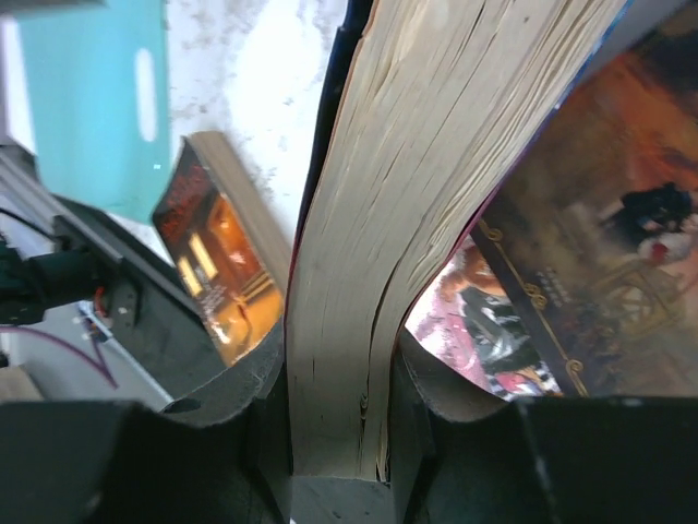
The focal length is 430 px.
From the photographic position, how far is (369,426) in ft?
0.35

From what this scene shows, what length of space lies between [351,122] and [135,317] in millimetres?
483

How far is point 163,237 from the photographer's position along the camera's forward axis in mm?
408

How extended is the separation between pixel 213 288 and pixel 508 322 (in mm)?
248

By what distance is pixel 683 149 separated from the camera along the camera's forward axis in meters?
0.17

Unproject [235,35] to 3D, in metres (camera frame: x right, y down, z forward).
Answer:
(-0.086, -0.174, 0.324)

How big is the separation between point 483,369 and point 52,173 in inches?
22.83

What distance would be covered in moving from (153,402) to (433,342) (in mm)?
393

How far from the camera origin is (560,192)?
0.645 feet

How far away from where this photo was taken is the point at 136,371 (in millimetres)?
522

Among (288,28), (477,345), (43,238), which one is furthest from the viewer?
(43,238)

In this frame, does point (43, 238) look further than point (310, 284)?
Yes

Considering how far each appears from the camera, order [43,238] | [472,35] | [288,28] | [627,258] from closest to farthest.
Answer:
[472,35]
[627,258]
[288,28]
[43,238]

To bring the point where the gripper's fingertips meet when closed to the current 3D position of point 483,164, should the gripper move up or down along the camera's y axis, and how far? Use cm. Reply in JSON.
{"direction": "up", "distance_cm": 3.9}

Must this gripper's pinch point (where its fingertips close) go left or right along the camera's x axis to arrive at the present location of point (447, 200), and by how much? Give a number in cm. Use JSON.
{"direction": "right", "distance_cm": 2.1}

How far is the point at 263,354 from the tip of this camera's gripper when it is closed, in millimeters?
48

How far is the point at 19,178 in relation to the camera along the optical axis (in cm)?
61.6

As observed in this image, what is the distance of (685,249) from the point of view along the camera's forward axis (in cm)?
16.8

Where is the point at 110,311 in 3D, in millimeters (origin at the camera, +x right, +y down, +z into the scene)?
(-288, 59, 516)

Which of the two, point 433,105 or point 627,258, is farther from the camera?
point 627,258

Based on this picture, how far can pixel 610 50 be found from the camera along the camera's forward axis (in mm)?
195

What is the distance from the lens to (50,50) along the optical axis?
1.595ft

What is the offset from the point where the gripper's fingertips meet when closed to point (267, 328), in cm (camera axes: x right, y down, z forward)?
(-6.0, 3.0, 18.4)

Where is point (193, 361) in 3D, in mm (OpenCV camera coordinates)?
(-160, 103, 443)

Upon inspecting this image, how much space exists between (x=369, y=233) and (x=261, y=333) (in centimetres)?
27.4

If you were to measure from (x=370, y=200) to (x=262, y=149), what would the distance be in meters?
0.27
